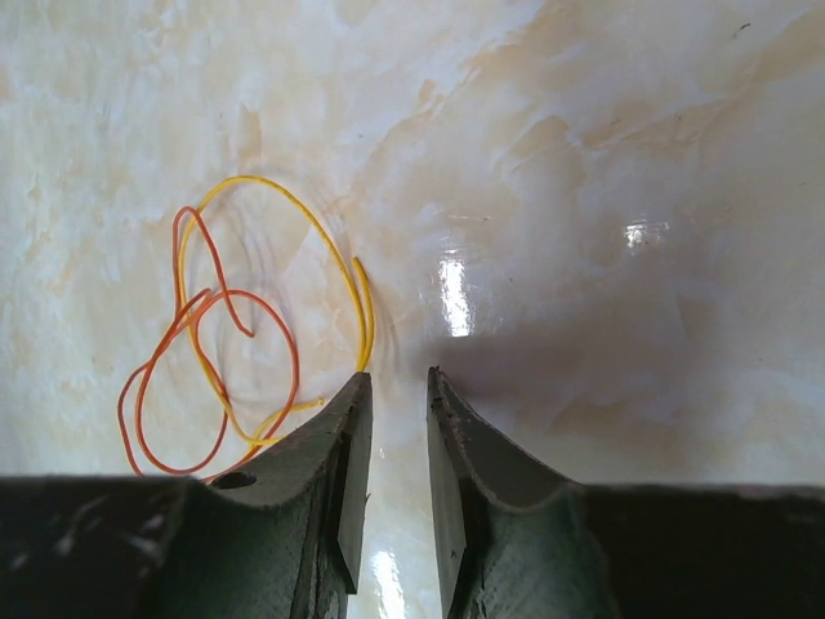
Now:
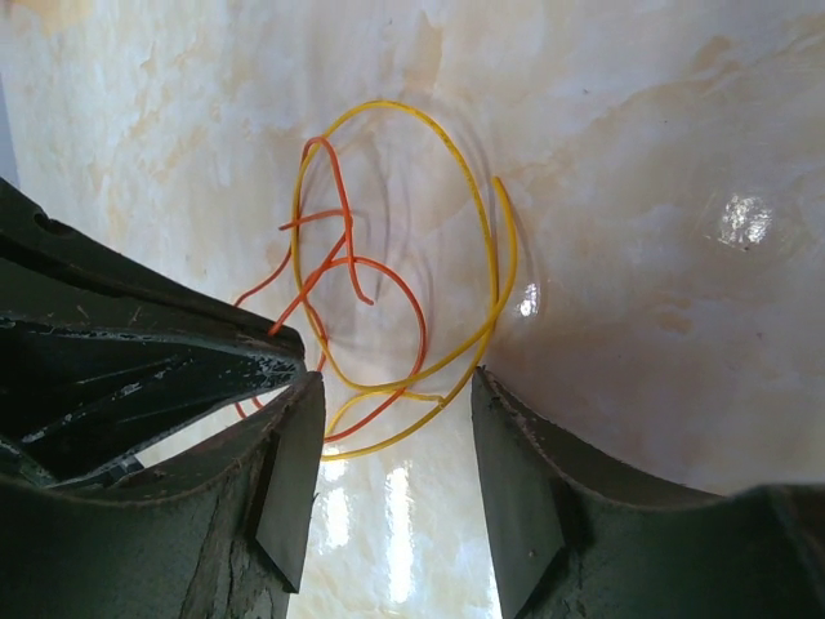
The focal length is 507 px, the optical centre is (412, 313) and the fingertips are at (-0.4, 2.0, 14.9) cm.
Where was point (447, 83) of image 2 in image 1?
[270, 152]
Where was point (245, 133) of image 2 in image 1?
[126, 231]
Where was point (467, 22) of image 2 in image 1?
[273, 105]
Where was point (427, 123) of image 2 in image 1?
[267, 184]
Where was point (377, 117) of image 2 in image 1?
[226, 192]
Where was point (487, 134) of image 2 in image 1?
[305, 183]
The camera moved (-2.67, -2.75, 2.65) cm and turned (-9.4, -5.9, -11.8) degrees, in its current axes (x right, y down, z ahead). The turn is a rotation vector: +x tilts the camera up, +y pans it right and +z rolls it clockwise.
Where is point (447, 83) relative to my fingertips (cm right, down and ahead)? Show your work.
Match in image 1: (270, 152)
Lens distortion: small
Corrected for the turn = (270, 152) rotated by (9.4, 5.9, 11.8) degrees = (363, 37)
Parallax in x = 363 - 447 = -84 px
Pixels from centre = 363 - 412 = -49 px
Depth = (focal length * move right - pixels from centre * move ahead) / parallax = (507 * (-2.67) - (-49) * 2.65) / (-84) = (-1353.69 - (-129.85)) / (-84) = -1223.84 / (-84) = 14.6 cm
Right of the camera = (x - centre x) * depth / focal length = (447 - 412) * 14.6 / 507 = 1.0 cm
Down from the camera = (y - centre y) * depth / focal length = (83 - 313) * 14.6 / 507 = -6.6 cm
Offset = (right, down, depth) - fingertips = (1.0, -6.6, 14.6) - (-0.4, 2.0, 14.9) = (1.4, -8.6, -0.3) cm
If I closed now, would that point be between the fingertips? no
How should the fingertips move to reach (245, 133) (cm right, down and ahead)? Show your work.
Match in image 1: (126, 231)
Lens distortion: small
Corrected for the turn = (126, 231) rotated by (9.4, 5.9, 11.8) degrees = (210, 97)
Parallax in y = 97 - 133 = -36 px
Pixels from centre = 97 - 313 = -216 px
Depth = (focal length * move down - pixels from centre * move ahead) / parallax = (507 * (-2.75) - (-216) * 2.65) / (-36) = (-1394.25 - (-572.4)) / (-36) = -821.85 / (-36) = 22.8 cm
Right of the camera = (x - centre x) * depth / focal length = (245 - 412) * 22.8 / 507 = -7.5 cm
Down from the camera = (y - centre y) * depth / focal length = (133 - 313) * 22.8 / 507 = -8.1 cm
Offset = (right, down, depth) - fingertips = (-7.5, -8.1, 22.8) - (-0.4, 2.0, 14.9) = (-7.1, -10.1, 7.9) cm
If I closed now, would that point be between the fingertips? no
